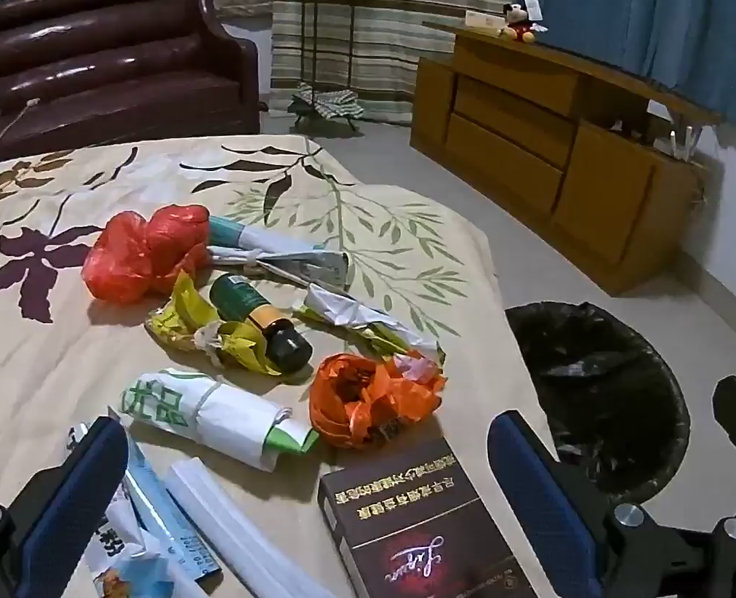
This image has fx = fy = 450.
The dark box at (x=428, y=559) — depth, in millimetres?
135 mm.
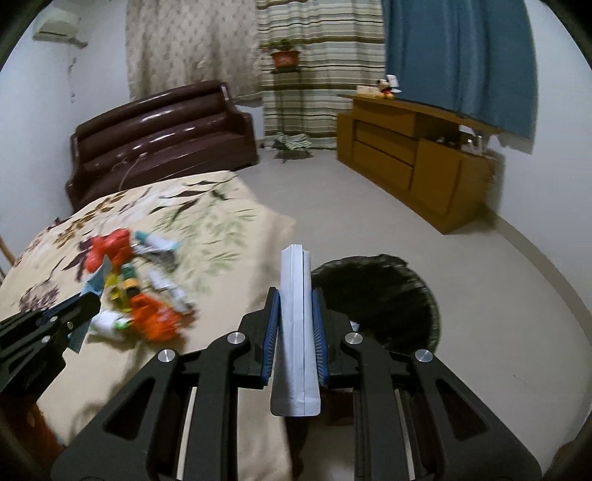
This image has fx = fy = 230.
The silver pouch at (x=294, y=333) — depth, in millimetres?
99 mm.
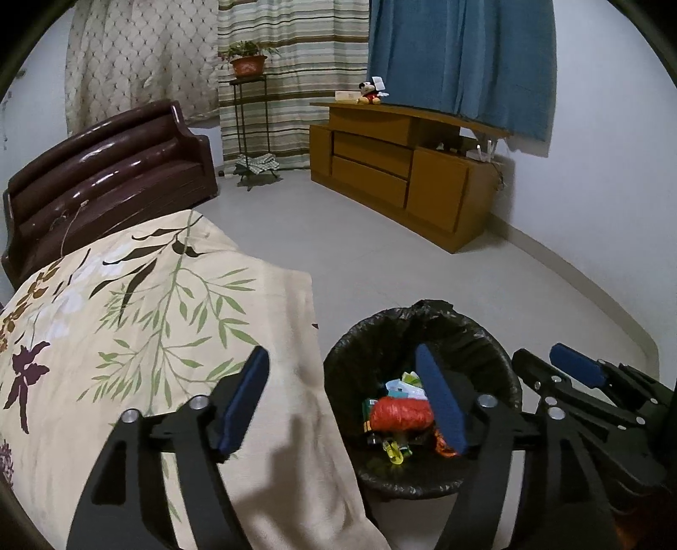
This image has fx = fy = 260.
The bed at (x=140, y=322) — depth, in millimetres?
179 mm.
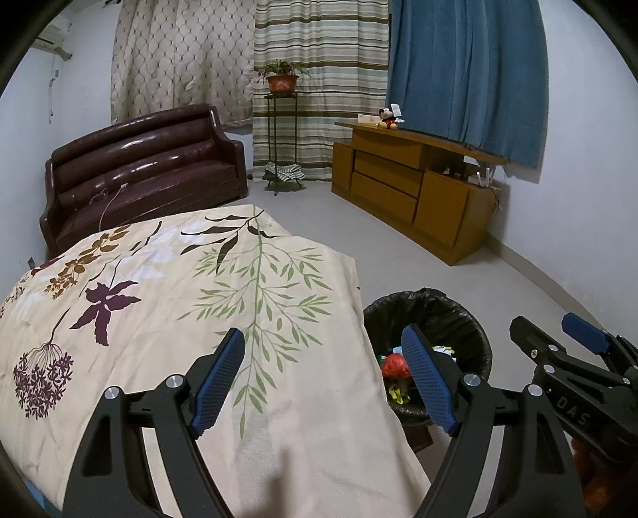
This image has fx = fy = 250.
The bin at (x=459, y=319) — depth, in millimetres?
393 mm.
